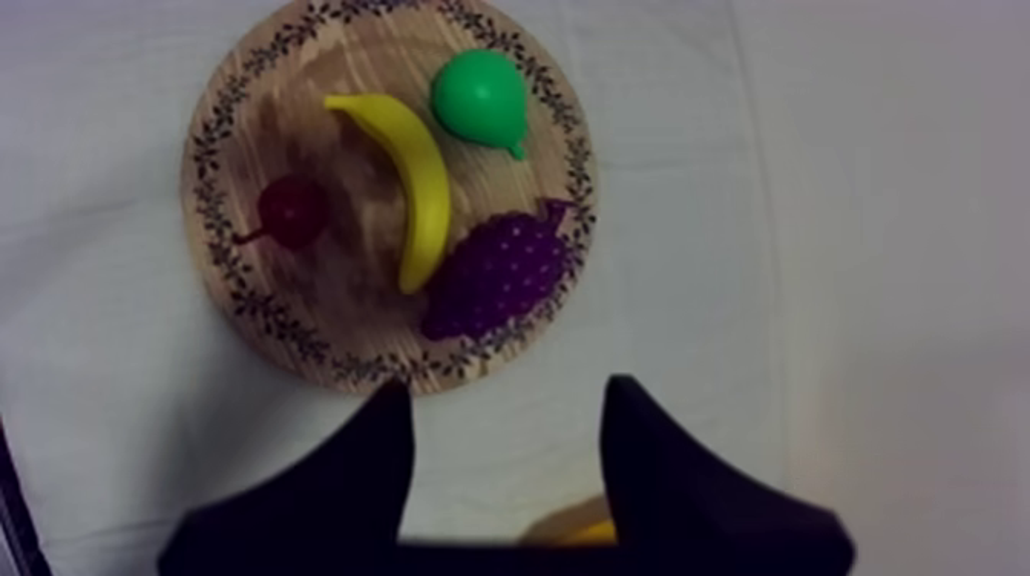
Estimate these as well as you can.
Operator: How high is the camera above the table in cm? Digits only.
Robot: 41.2
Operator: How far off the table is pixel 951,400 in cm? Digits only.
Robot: 18.5
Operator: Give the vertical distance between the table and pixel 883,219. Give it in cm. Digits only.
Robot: 12.1
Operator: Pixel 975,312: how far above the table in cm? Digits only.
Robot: 20.7
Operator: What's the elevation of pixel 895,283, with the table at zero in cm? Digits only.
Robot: 12.9
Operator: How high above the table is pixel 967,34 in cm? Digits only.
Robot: 23.1
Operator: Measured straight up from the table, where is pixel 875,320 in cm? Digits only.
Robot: 10.6
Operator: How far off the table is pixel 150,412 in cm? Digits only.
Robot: 0.0
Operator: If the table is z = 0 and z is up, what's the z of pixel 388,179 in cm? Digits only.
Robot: 0.0
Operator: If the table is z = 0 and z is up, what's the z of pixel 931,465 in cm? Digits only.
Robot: 16.9
